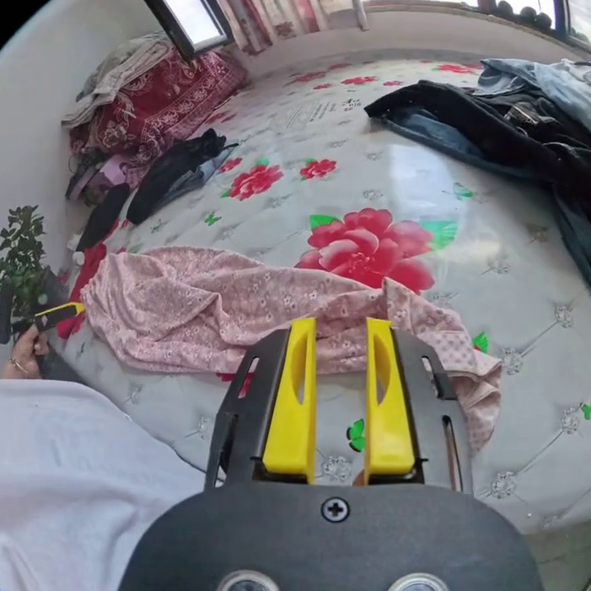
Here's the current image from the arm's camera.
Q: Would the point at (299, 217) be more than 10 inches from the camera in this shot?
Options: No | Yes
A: Yes
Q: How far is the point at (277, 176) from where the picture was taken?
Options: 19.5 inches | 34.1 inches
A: 19.5 inches
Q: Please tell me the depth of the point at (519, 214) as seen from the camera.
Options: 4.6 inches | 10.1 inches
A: 10.1 inches
